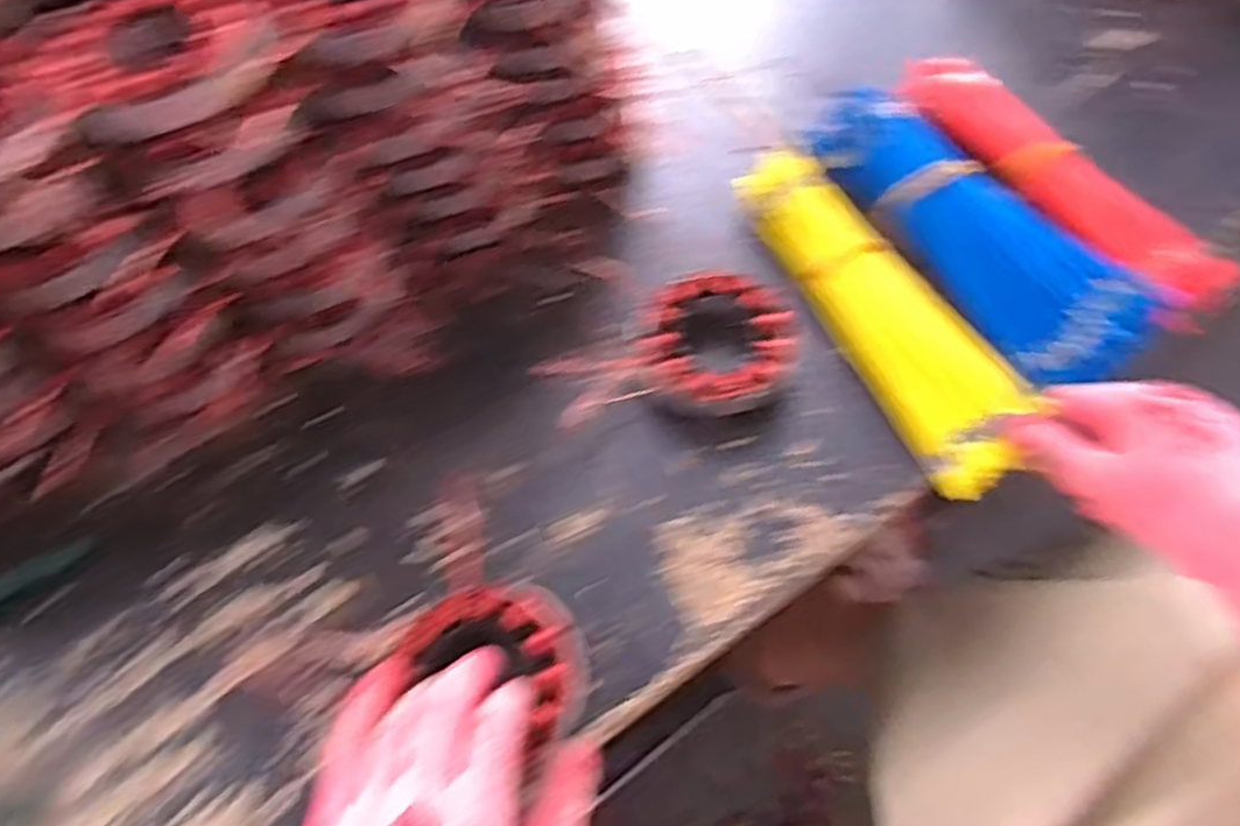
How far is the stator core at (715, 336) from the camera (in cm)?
49.0
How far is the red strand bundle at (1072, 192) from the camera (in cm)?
56.6
